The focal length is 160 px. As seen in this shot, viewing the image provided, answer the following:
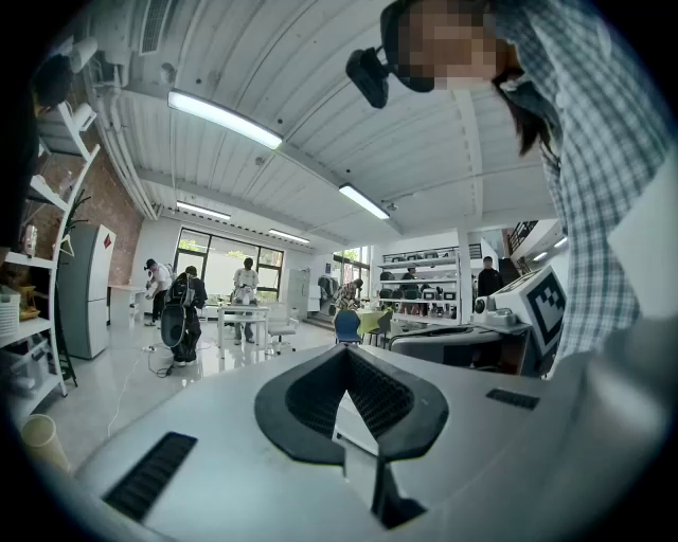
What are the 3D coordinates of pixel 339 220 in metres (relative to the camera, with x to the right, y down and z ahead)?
(-0.046, -1.241, 3.908)

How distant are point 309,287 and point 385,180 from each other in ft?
14.695

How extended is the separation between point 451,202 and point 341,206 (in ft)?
7.357

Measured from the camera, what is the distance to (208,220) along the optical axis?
3.865 meters

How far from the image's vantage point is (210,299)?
414.0cm

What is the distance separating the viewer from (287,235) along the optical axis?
408.6 centimetres

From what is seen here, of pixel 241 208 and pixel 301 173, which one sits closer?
pixel 301 173

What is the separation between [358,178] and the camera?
91.76 inches

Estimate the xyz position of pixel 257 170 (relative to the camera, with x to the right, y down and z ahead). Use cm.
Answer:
(-133.4, -159.0, 214.9)

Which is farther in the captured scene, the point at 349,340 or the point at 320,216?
the point at 320,216

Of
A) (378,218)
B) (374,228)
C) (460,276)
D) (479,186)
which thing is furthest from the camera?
(374,228)

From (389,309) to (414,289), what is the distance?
72.4 centimetres

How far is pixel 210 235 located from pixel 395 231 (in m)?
5.542

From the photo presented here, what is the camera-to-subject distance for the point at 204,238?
4.081 meters

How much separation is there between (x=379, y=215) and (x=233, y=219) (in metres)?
4.027

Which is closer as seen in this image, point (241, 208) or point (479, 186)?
point (479, 186)

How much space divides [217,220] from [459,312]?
6.667 metres

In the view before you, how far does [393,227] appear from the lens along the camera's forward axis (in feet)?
12.152

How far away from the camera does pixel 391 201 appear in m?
2.848

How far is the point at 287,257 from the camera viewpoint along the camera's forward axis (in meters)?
5.486

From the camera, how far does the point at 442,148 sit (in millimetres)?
1530

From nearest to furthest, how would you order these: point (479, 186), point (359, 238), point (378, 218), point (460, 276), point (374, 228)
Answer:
point (479, 186) < point (460, 276) < point (378, 218) < point (374, 228) < point (359, 238)

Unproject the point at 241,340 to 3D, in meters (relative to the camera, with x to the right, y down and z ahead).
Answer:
(-1.997, 1.406, 2.728)
